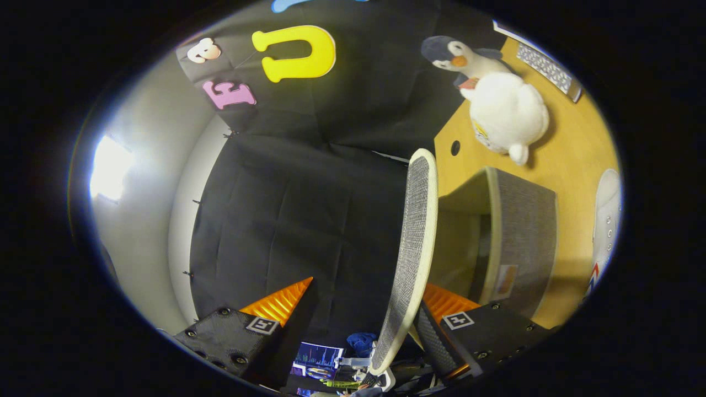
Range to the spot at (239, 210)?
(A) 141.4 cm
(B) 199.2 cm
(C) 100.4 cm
C
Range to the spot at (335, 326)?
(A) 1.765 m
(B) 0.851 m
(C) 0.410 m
B
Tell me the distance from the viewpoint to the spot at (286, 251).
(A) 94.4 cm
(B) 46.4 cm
A
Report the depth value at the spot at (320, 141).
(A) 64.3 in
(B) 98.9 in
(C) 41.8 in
C
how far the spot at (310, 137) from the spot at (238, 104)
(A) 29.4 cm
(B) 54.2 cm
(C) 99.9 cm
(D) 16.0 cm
B
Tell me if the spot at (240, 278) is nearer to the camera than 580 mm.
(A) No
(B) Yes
A
